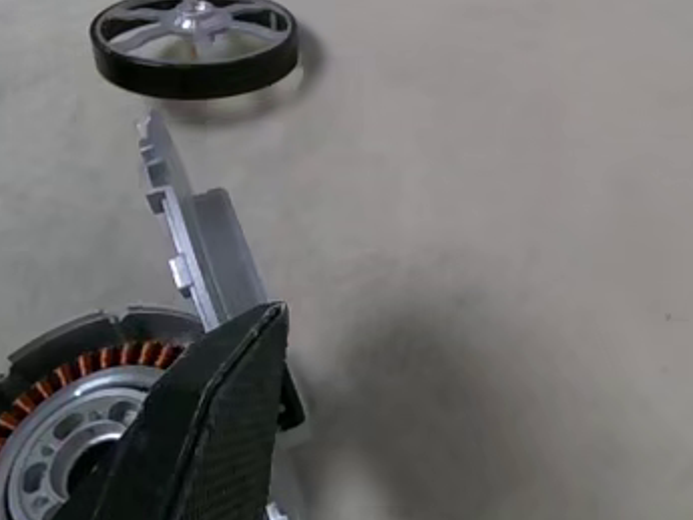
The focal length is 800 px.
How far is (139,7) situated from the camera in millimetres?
291

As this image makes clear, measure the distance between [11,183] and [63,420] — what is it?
13.9cm

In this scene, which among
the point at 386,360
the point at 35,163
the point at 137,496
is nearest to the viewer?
the point at 137,496

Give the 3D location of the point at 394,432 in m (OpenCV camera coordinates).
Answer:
(0.012, 0.042, 0.194)

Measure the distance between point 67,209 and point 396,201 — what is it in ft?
0.352

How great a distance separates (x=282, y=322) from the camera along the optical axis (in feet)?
0.364

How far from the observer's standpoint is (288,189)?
10.47 inches

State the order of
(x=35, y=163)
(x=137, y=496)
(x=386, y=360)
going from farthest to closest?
(x=35, y=163), (x=386, y=360), (x=137, y=496)

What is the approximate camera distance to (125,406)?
0.169 metres

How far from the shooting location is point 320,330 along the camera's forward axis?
225 mm

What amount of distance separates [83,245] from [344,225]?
0.266ft

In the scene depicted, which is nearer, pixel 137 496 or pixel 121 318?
pixel 137 496

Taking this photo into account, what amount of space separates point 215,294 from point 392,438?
0.204 feet

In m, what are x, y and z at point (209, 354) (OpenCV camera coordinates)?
(-0.015, 0.011, 0.094)

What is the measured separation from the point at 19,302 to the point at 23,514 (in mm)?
103

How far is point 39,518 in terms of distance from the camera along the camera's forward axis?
0.511ft

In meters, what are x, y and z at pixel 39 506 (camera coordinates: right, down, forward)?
(-0.057, 0.046, 0.158)

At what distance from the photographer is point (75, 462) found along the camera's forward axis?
0.163 metres

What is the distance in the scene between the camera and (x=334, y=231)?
251 millimetres

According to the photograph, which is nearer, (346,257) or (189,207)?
(189,207)

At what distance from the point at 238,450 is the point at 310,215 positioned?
0.563 feet

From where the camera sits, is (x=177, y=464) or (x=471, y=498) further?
(x=471, y=498)

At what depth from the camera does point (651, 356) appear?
0.194 m
